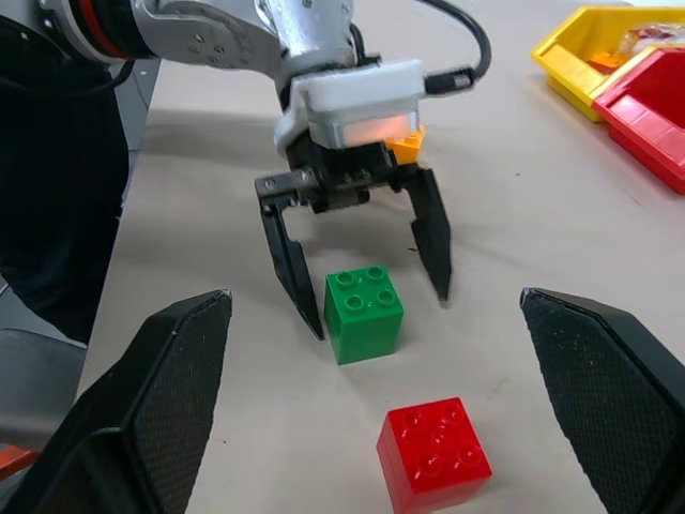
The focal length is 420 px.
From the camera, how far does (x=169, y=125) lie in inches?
13.77

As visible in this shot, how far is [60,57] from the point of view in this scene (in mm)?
287

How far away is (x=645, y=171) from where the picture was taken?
36.3cm

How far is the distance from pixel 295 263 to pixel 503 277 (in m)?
0.13

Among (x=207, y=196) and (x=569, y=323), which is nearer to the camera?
(x=569, y=323)

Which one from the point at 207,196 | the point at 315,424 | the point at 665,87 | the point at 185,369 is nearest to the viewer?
the point at 185,369

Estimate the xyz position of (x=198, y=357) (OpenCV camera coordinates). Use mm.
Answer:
(-26, 19, 80)

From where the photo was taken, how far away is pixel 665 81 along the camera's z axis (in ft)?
1.26

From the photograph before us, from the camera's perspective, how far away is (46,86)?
0.992 feet

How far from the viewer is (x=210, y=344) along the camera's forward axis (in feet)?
0.29

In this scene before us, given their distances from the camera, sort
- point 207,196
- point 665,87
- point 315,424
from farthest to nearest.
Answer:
point 665,87, point 207,196, point 315,424

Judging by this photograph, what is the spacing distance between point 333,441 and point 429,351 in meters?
0.07

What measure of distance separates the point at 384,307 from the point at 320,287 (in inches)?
2.25

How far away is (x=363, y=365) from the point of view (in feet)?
0.69

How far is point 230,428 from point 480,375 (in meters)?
0.12

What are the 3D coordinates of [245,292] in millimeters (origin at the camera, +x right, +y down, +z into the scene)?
(-51, 20, 233)

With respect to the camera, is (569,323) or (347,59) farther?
(347,59)

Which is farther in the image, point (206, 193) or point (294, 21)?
point (206, 193)

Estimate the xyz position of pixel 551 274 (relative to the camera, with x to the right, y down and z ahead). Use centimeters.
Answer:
(13.4, 1.1, 26.3)

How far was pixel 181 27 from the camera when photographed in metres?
0.24

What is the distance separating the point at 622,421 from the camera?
0.07 m
